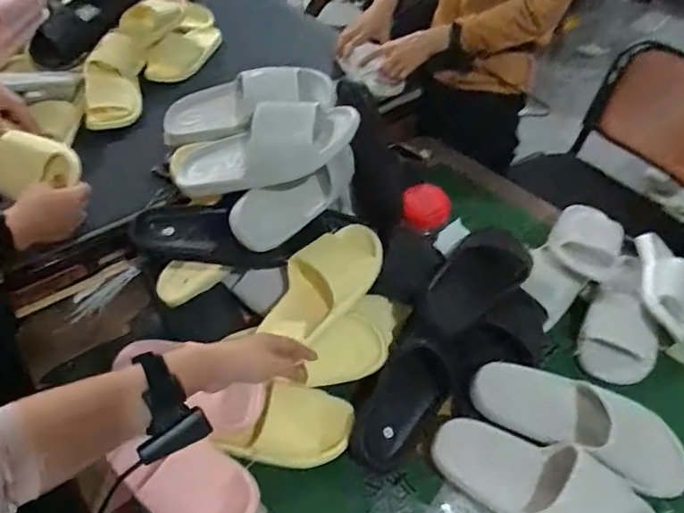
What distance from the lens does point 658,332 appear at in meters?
0.818

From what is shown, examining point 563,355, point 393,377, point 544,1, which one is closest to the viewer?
point 393,377

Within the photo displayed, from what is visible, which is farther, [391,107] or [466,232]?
[391,107]

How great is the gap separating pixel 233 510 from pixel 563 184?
1.193 meters

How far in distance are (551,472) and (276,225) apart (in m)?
0.467

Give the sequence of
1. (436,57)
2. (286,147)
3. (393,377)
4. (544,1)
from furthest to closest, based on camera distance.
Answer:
1. (436,57)
2. (544,1)
3. (393,377)
4. (286,147)

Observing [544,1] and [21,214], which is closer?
[21,214]

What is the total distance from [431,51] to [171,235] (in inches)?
24.97

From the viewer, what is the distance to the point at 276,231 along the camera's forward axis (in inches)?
27.88

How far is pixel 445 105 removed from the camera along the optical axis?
3.738ft

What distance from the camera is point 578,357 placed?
79.8cm

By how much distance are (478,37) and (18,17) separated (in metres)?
0.943

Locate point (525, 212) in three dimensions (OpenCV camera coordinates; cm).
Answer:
(37.1, -9.0, 106.3)

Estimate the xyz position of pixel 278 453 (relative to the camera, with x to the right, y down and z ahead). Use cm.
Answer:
(-8.5, 26.0, 68.2)

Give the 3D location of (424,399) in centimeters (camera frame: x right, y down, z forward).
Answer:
(11.2, 19.4, 71.2)

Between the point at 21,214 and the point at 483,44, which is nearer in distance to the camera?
the point at 21,214

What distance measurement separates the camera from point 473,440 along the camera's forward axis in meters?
0.685

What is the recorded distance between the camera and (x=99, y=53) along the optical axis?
40.77 inches

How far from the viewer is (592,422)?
685mm

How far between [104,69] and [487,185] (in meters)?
0.831

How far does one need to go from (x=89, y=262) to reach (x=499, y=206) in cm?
79.0

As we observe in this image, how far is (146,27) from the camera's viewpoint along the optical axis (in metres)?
1.101

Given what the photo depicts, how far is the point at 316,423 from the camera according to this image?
697mm
